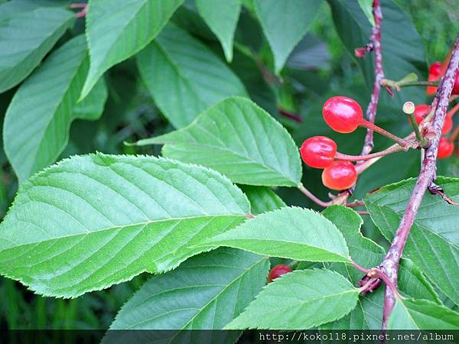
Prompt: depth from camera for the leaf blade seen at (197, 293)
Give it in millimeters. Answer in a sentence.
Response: The leaf blade seen at (197, 293) has a depth from the camera of 276 mm.

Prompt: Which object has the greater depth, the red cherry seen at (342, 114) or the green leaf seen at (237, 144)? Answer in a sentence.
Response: In this photo, of the red cherry seen at (342, 114) and the green leaf seen at (237, 144), the more distant one is the green leaf.

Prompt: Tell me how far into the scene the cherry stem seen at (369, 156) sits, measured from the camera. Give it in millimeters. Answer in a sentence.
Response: The cherry stem seen at (369, 156) has a depth from the camera of 267 mm.

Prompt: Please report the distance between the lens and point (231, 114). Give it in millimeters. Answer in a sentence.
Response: The estimated depth of point (231, 114) from the camera is 338 mm.

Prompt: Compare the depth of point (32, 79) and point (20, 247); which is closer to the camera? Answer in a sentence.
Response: Between point (32, 79) and point (20, 247), the one closer to the camera is point (20, 247).

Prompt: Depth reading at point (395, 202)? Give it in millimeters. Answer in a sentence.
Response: The depth of point (395, 202) is 281 mm.

